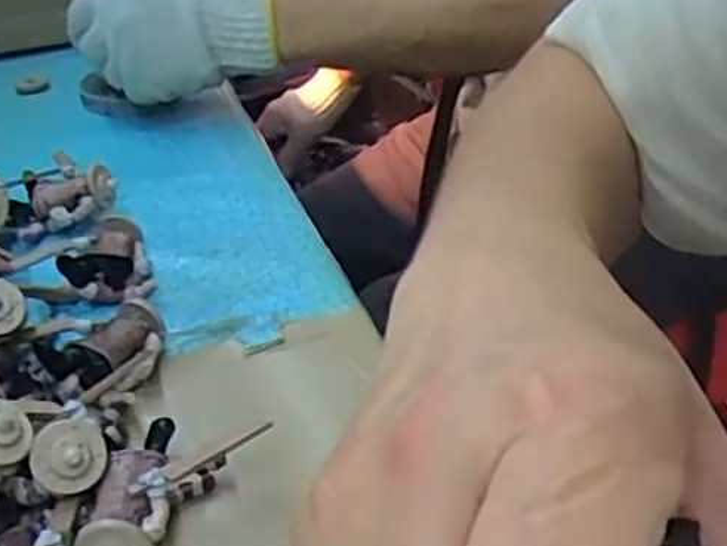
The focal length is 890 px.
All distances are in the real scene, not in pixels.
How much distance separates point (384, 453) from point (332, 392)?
25.9 centimetres

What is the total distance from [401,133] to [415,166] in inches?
1.82

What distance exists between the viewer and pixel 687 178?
1.028 ft

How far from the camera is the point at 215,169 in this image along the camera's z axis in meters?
0.590

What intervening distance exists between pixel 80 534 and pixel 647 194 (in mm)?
238

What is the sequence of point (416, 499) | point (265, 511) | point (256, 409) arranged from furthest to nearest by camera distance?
1. point (256, 409)
2. point (265, 511)
3. point (416, 499)

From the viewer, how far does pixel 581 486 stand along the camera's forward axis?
0.121 meters

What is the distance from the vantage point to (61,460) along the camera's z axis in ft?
1.044

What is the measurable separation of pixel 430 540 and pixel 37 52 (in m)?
0.771

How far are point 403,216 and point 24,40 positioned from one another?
1.291 feet

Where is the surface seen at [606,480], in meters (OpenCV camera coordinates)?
(0.033, 0.029, 0.122)

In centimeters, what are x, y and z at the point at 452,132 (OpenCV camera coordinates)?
(8.4, -13.3, 85.5)

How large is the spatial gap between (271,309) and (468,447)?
33.1cm

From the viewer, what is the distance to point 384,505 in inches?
5.51

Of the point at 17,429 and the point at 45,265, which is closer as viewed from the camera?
the point at 17,429

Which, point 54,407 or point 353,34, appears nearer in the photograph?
point 54,407

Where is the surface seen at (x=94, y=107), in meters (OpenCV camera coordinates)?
(-0.207, -0.127, 0.689)

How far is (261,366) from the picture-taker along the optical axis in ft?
1.371

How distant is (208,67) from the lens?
0.621 metres

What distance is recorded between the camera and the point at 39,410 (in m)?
0.357

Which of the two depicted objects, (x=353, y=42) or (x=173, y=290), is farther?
(x=353, y=42)

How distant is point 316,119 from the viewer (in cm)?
112.4

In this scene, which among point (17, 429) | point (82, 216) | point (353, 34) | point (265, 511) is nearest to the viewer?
point (17, 429)
